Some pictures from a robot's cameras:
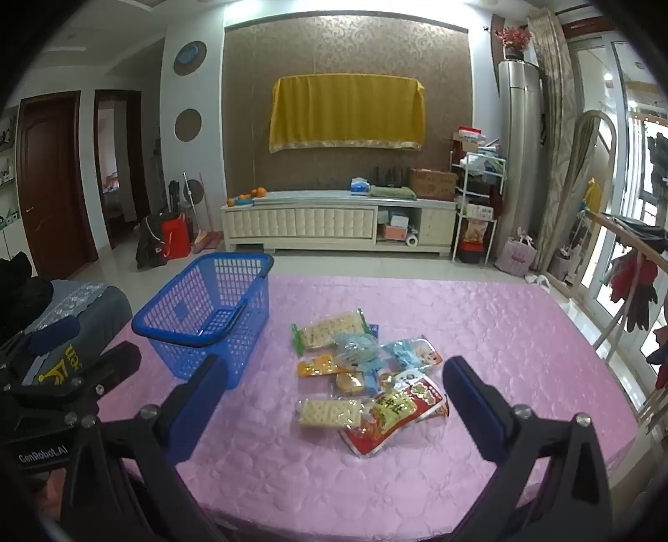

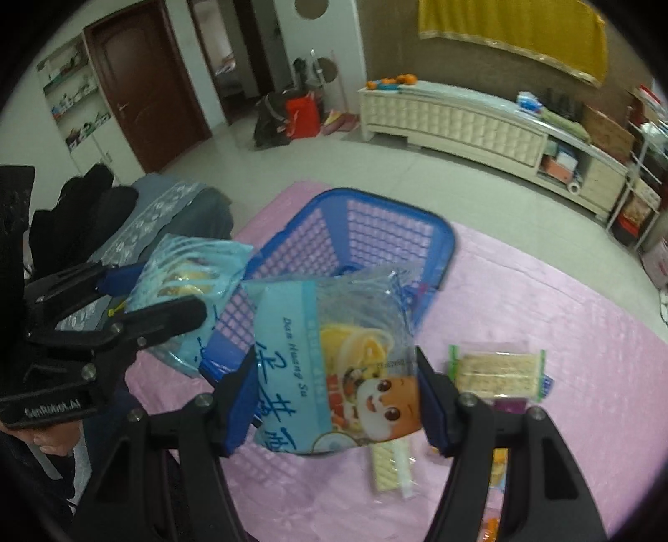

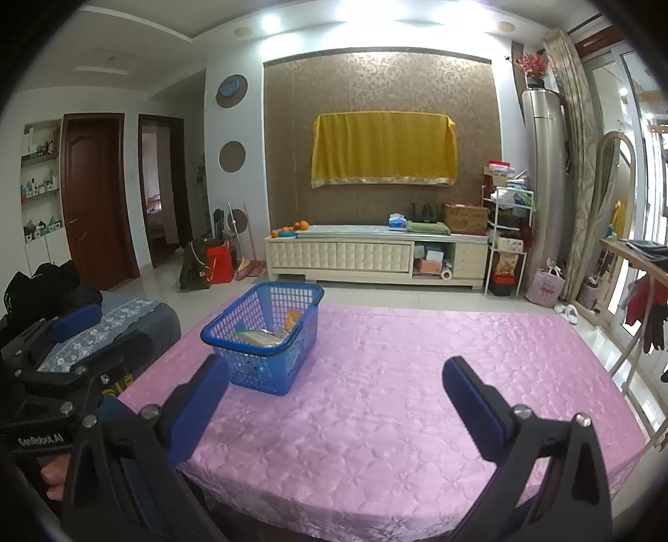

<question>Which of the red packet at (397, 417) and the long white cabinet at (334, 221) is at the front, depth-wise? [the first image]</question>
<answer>the red packet</answer>
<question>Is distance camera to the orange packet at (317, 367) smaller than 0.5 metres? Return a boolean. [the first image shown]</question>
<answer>true</answer>
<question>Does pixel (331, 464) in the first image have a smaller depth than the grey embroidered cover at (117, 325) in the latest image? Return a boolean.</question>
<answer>true</answer>
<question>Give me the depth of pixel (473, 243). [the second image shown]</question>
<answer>about 0.38 metres</answer>
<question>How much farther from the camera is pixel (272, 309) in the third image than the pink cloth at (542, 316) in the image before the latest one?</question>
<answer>0.33 metres</answer>
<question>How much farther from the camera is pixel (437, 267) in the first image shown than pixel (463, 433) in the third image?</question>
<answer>1.33 metres</answer>
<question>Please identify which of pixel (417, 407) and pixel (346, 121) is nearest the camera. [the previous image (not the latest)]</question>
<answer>pixel (417, 407)</answer>
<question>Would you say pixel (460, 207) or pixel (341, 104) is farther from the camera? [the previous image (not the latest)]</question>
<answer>pixel (341, 104)</answer>
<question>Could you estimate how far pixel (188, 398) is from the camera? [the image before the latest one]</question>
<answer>about 0.29 metres</answer>
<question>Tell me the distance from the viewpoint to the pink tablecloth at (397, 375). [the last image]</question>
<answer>about 0.46 metres</answer>
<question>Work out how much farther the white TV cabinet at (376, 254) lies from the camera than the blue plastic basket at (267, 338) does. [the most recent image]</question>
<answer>about 1.34 metres</answer>
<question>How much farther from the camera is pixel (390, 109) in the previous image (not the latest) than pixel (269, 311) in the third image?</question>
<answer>0.61 metres</answer>
